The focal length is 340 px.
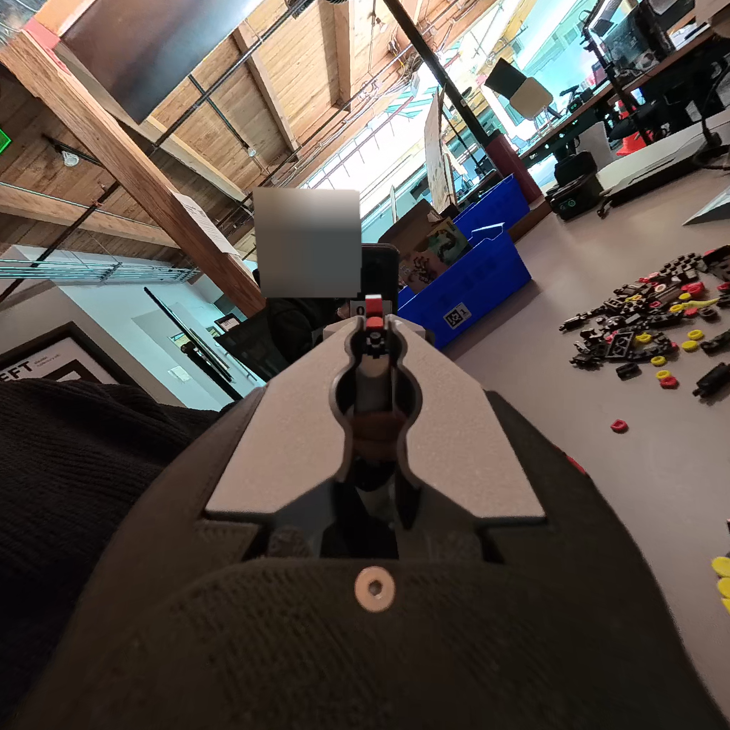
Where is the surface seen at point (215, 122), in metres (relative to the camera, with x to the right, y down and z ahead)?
(-1.850, -3.017, 4.203)

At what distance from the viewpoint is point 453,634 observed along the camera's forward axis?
46 millimetres

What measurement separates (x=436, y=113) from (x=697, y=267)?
4.133 feet

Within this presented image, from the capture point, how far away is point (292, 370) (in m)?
0.102

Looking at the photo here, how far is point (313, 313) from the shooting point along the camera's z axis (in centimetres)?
131.4

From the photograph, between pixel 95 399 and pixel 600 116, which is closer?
pixel 95 399

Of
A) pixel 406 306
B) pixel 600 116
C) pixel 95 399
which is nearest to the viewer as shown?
pixel 95 399

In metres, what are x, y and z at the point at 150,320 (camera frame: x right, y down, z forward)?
(-2.846, -0.606, 4.655)

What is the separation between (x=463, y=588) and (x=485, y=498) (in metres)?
0.020

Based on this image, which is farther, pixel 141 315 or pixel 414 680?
pixel 141 315

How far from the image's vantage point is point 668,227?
37.1 cm

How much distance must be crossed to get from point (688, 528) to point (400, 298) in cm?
64.9

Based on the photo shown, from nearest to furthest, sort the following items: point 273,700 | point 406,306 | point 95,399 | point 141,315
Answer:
1. point 273,700
2. point 95,399
3. point 406,306
4. point 141,315

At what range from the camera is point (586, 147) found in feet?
9.354

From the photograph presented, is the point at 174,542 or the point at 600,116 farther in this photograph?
the point at 600,116

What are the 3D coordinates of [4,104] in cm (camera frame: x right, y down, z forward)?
(-259.1, -188.6, 250.0)

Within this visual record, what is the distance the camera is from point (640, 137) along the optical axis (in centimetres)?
295.0

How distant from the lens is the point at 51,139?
2.897m

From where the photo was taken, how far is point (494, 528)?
63 millimetres

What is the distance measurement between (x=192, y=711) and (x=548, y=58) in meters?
6.555

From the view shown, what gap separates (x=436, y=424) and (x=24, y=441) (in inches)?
12.95

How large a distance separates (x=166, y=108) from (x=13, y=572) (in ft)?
15.434

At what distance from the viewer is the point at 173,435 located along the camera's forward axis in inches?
13.75
